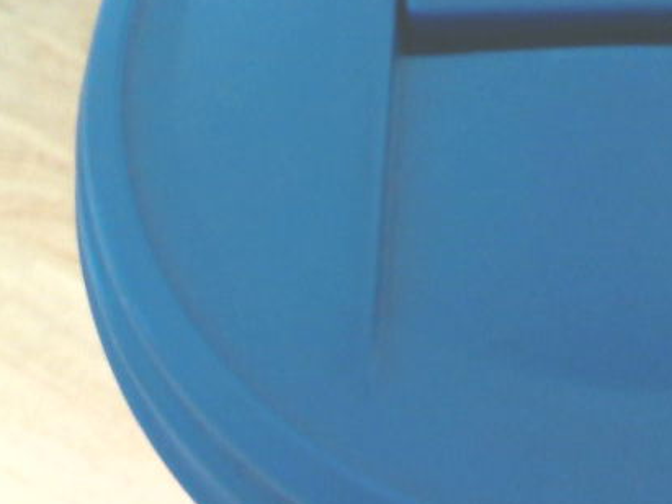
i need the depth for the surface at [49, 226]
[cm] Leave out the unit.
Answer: 47.3
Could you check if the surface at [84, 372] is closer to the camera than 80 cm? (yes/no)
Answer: Yes
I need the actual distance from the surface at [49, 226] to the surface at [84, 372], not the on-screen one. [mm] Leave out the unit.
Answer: 78
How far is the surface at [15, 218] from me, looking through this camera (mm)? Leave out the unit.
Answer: 478
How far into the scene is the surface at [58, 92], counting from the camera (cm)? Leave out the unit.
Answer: 50.4
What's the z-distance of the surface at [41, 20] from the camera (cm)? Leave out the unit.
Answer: 52.6
